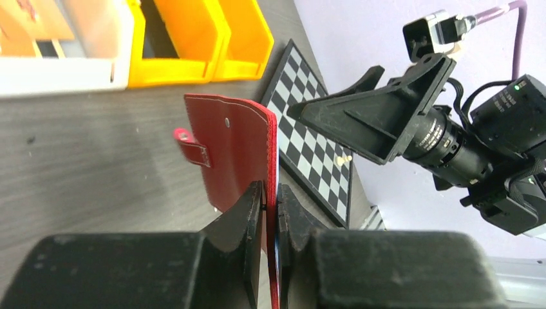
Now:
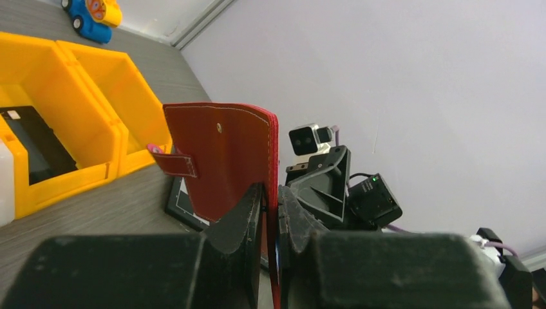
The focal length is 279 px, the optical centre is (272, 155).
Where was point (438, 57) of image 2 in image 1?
out of view
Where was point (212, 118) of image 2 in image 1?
moved
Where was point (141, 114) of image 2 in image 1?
[242, 27]
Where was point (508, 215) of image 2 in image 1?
out of view
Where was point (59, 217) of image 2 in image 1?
[160, 103]
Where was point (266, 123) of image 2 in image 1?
moved
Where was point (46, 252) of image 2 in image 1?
on the gripper
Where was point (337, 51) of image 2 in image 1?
out of view
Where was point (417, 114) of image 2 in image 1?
out of view
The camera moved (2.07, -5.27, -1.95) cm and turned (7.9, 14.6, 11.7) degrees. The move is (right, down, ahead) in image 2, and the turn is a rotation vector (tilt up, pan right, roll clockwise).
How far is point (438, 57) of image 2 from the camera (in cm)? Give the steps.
In image 1: out of view, so can't triangulate
Depth ~ 68.3 cm
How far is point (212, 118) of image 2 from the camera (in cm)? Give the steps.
In image 1: it moved, so can't triangulate
Depth ~ 16.8 cm
